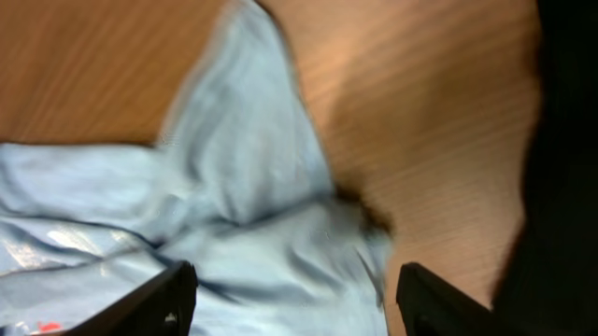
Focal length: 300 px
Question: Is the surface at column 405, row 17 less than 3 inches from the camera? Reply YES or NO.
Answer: NO

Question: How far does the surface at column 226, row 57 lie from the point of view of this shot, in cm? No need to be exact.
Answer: It's roughly 19 centimetres from the lens.

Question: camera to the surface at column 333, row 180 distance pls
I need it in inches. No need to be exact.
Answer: I'd say 8 inches.

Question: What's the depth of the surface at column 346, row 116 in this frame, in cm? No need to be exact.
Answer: Depth: 18 centimetres.

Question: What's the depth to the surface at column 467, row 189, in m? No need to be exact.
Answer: I'd say 0.17 metres.

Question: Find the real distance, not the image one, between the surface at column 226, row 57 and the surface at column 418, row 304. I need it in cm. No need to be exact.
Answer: The distance is about 17 centimetres.

